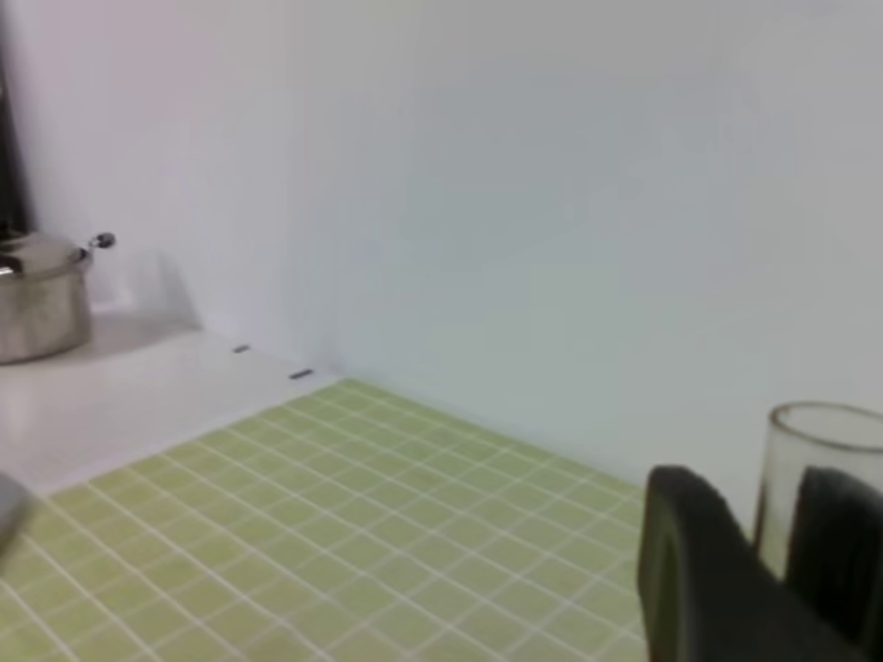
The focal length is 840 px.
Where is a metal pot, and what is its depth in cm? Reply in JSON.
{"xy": [44, 302], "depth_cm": 117.5}
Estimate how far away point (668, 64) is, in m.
0.661
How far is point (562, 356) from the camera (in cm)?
81.6
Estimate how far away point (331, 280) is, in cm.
103.3
